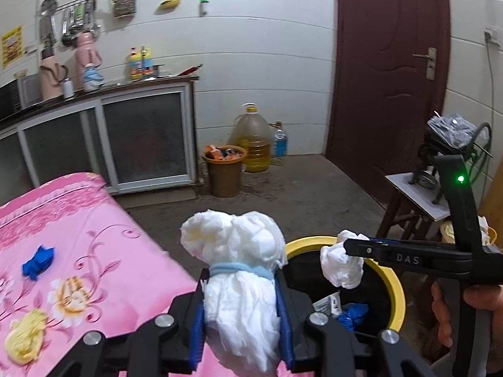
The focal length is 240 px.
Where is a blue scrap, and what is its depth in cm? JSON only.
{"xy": [38, 262], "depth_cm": 30.1}
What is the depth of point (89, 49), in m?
1.049
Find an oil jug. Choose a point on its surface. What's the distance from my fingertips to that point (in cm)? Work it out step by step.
Where the fingertips would meet: pixel (239, 278), depth ~ 13.1 cm
Oil jug: pixel (253, 139), depth ~ 169.4 cm
Forward = object depth - fingertip depth = 169.4 - 13.1 = 156.3 cm
Right of the fingertips ~ 9.5 cm
Down from the fingertips ~ -58.9 cm
Straight-line distance = sqrt(forward**2 + right**2 + down**2) = sqrt(156.3**2 + 9.5**2 + (-58.9)**2) = 167.3 cm
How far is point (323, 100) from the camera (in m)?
1.826
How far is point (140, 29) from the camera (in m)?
1.201
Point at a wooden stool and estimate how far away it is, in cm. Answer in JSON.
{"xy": [413, 203], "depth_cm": 74.6}
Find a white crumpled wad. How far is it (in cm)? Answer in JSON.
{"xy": [240, 286], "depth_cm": 9.4}
